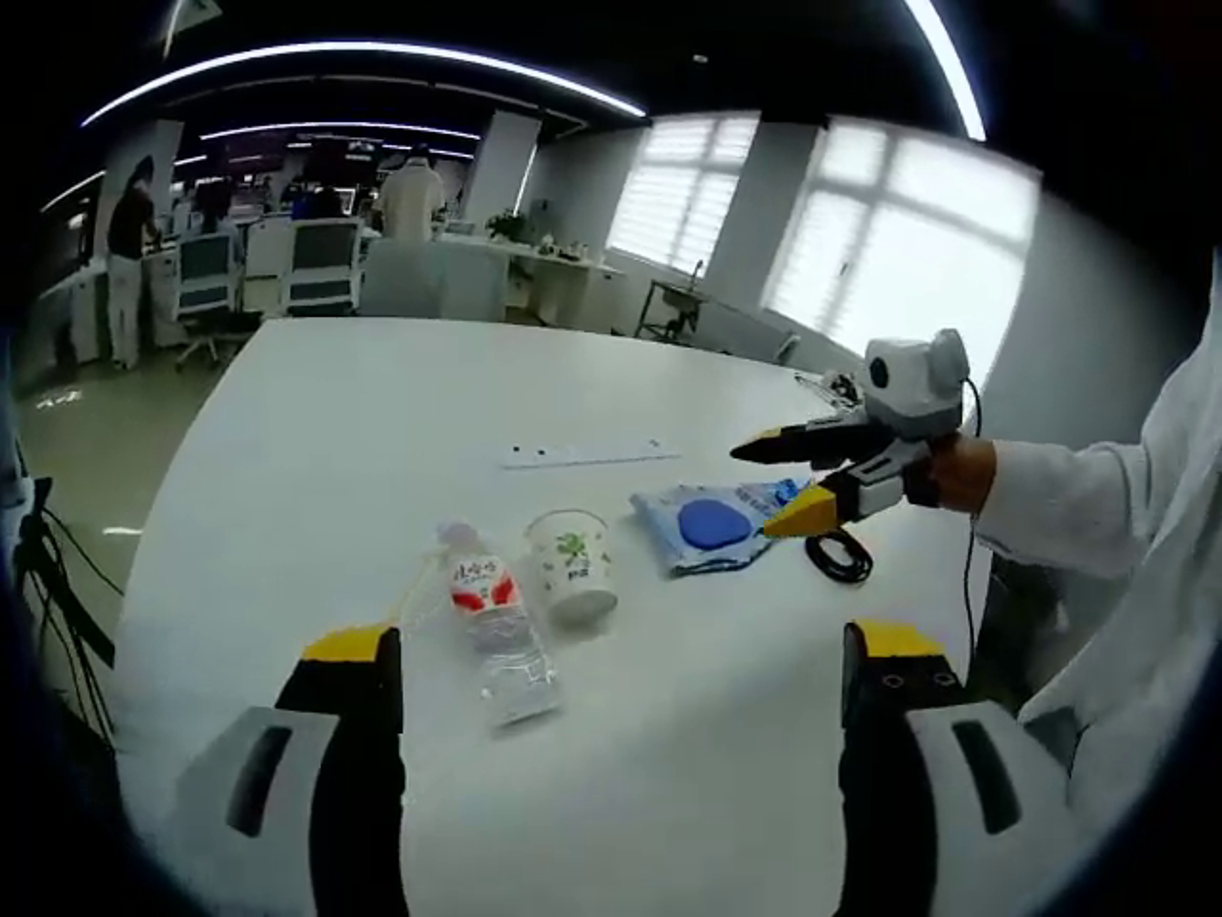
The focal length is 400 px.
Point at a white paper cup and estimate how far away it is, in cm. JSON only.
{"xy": [566, 539], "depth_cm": 32.0}
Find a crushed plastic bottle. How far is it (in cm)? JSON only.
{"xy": [516, 667], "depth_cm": 21.8}
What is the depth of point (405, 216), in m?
1.95
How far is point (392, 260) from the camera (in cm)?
87.6
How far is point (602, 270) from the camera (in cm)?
326.9
